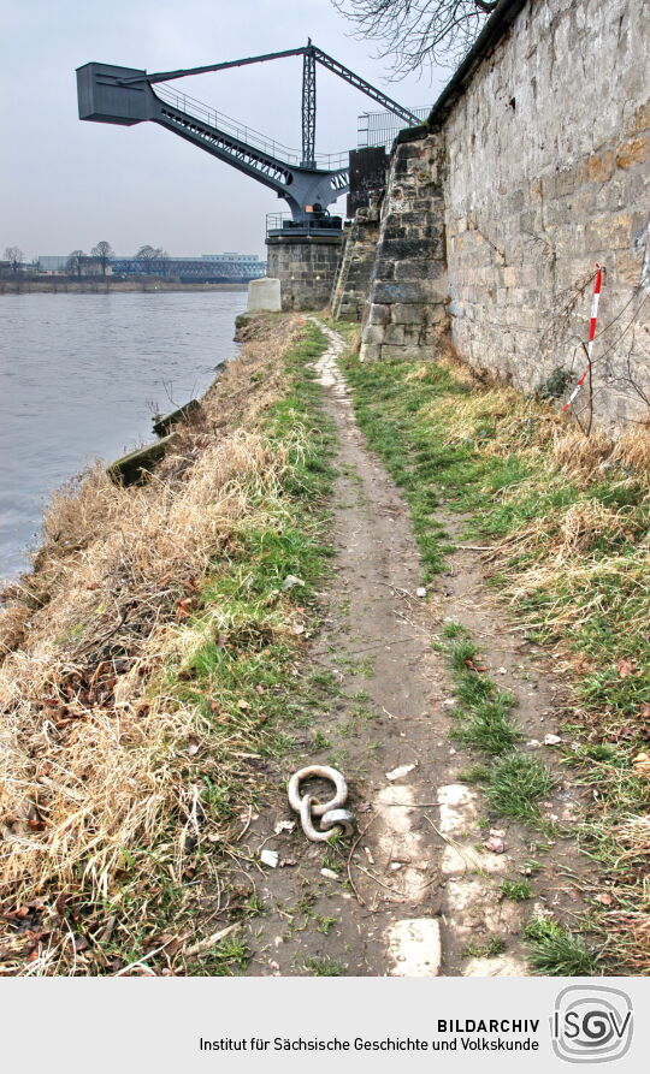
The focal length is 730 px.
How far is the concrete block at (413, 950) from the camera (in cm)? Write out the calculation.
Opposite edges: (413, 918), (413, 976)
Physical span ≈ 17.7 cm
Span in pixels = 976 - 918 = 58 px
Distance from the camera = focal length × physical span / span in pixels = 730 × 17.7 / 58 = 222.8 cm
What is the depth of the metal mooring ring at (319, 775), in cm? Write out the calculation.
Opposite edges: (287, 791), (348, 791)
Physical span ≈ 23.7 cm
Span in pixels = 348 - 287 = 61 px
Distance from the camera = focal length × physical span / span in pixels = 730 × 23.7 / 61 = 283.6 cm
